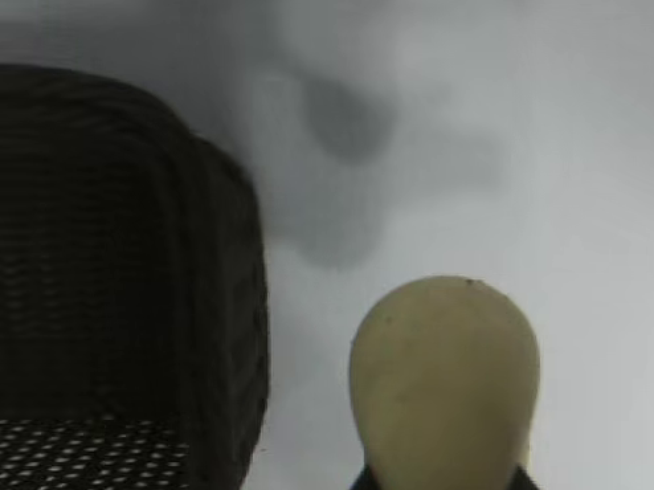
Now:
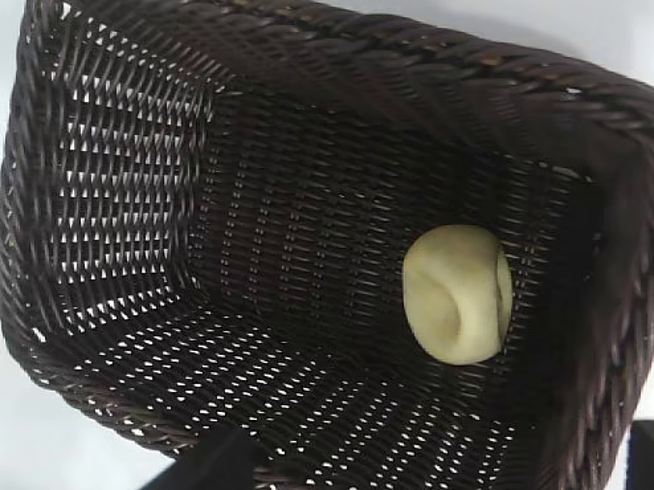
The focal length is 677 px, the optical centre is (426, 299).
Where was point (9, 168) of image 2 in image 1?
out of view
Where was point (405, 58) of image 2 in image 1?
out of view
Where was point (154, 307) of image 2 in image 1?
out of view
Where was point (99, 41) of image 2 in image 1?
out of view
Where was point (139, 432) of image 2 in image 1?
out of view
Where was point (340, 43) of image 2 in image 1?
out of view
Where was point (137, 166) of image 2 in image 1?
out of view
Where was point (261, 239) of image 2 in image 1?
out of view
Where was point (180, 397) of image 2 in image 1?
out of view
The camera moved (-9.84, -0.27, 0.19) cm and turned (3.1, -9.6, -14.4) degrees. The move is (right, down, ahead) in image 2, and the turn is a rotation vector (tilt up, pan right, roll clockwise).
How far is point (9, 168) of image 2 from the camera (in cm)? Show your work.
Match in image 1: out of view, so can't triangulate
Depth by eye ~ 30.8 cm
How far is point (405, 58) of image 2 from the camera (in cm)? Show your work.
Match in image 1: out of view, so can't triangulate
Depth by eye ~ 23.0 cm
